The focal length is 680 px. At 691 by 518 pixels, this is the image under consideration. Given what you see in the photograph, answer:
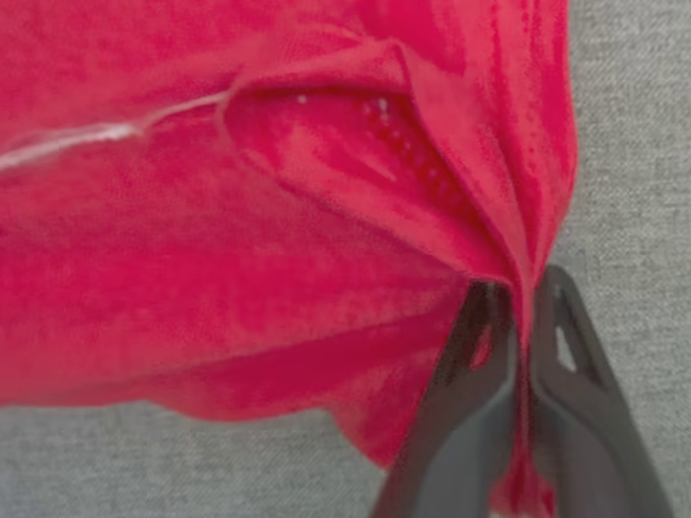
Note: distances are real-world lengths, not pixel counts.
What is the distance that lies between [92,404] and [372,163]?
7.3 cm

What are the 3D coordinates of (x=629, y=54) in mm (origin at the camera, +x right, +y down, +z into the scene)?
(50, -36, 111)

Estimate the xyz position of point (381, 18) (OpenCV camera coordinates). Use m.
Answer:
(0.006, -0.041, 0.114)

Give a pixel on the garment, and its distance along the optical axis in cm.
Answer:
[74, 73], 13.1 cm

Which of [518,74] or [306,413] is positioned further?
[306,413]

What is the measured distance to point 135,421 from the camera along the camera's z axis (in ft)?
0.47

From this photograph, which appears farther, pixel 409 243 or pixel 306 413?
pixel 306 413

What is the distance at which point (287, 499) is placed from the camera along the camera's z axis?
0.14 metres

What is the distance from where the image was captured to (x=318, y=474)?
0.452 ft

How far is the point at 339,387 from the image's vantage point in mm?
129

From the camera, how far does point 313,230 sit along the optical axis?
0.12 meters

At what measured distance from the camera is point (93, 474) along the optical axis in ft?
0.49

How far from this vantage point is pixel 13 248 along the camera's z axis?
0.14 meters

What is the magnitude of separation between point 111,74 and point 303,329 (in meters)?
0.06

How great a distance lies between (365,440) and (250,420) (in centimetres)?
2.3

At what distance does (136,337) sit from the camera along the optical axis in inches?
5.27

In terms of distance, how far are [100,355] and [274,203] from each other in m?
0.04

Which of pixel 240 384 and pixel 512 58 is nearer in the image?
pixel 512 58
